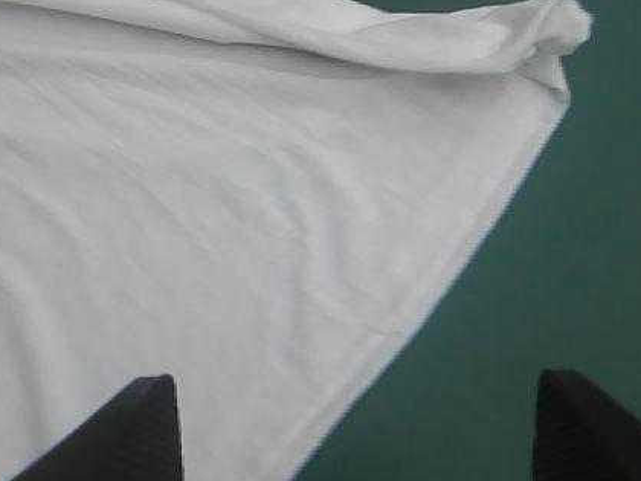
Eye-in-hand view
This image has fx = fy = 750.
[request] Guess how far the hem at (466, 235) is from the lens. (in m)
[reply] 0.407
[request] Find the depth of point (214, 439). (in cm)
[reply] 36.9
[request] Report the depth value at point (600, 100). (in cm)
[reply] 43.5
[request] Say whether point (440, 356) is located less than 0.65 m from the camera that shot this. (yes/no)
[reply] yes
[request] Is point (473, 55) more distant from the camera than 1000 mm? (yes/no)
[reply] no
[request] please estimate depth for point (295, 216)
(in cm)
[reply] 40.8
